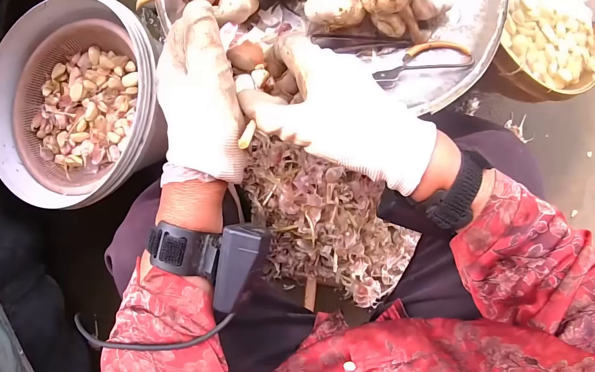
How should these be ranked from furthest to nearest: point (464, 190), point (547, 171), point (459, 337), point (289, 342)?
1. point (547, 171)
2. point (289, 342)
3. point (459, 337)
4. point (464, 190)

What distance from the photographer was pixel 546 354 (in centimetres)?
16.8

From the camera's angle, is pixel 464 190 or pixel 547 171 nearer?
pixel 464 190

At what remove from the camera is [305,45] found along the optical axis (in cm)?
22.9

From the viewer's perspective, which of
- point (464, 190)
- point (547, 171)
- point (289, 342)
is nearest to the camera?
point (464, 190)

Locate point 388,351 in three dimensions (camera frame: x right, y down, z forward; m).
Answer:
(0.078, 0.138, 0.257)

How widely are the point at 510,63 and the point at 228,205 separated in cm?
55.1

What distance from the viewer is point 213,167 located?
0.236m

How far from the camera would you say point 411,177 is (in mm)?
214

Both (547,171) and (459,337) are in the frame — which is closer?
(459,337)

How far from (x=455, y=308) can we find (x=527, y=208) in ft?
0.613

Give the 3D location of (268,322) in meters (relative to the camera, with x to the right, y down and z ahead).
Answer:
(-0.034, 0.159, 0.377)

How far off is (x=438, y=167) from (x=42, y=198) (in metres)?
0.498

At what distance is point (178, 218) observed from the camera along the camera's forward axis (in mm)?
241

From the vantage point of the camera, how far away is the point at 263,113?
0.231 m

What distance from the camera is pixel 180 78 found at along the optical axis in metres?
0.222

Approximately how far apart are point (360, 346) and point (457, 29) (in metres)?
0.356

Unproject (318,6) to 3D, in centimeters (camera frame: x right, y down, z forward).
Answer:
(2.2, -18.6, 31.9)

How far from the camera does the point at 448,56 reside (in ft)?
1.115

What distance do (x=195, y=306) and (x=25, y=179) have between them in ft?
1.311

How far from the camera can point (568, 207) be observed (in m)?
0.806

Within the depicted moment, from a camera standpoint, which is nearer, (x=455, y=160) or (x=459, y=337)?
(x=455, y=160)

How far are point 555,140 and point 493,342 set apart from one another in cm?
85.6
